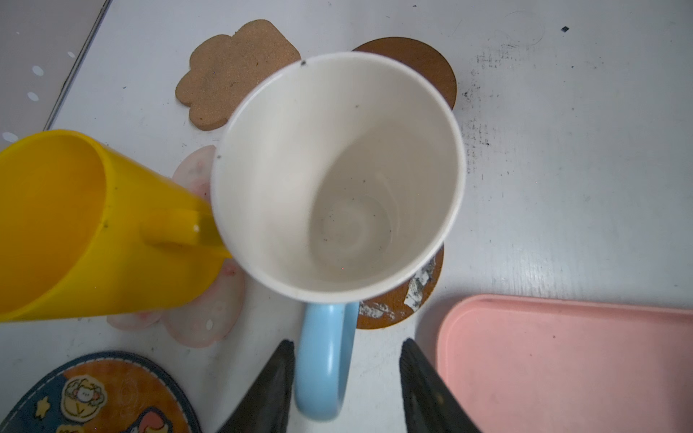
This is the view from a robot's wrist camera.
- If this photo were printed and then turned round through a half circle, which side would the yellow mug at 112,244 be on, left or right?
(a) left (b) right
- (b)
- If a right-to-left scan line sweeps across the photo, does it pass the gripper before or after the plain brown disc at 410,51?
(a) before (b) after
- (b)
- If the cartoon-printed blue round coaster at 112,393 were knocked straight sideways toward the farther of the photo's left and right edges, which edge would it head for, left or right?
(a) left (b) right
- (b)
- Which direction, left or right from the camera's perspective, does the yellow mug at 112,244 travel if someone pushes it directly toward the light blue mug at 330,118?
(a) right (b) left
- (a)
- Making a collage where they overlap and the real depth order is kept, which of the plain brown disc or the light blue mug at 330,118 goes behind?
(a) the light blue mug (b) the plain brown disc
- (b)
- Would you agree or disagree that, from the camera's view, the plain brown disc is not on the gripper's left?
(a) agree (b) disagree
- (a)
